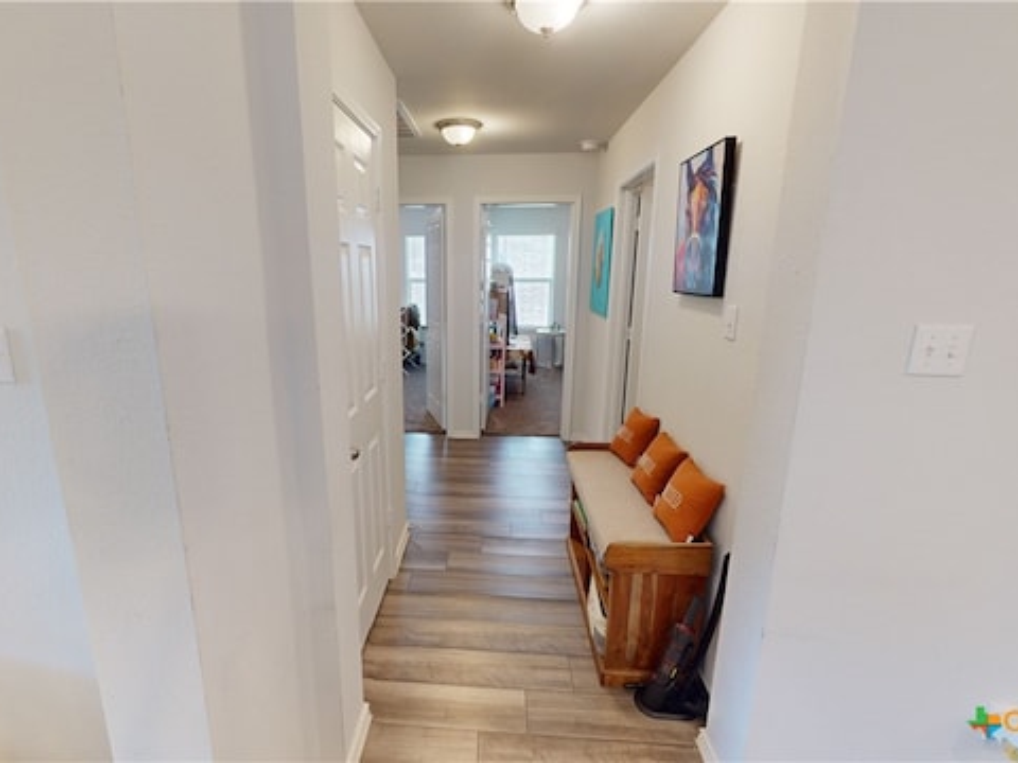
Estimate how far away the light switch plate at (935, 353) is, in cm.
102.7
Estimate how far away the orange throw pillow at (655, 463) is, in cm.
199.4
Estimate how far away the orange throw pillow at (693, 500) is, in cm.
165.6
